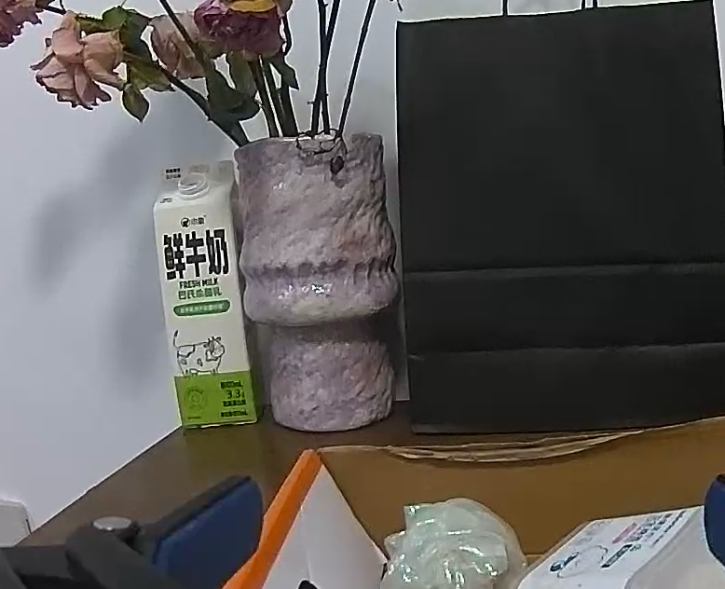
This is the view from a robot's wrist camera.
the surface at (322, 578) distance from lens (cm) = 26
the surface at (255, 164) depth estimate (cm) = 56
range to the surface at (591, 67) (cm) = 49
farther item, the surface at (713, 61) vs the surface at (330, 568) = surface at (713, 61)
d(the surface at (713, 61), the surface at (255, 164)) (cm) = 37
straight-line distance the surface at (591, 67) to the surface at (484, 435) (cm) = 30
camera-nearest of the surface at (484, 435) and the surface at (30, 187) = surface at (484, 435)
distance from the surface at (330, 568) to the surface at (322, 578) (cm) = 1
